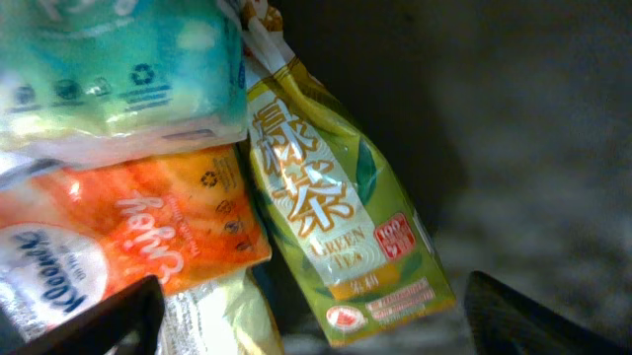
measured fingertip distance to the tissue packs at x=128, y=232: 0.07 m
jaw alignment to the tea carton at x=340, y=227: right 0.01 m / up 0.01 m
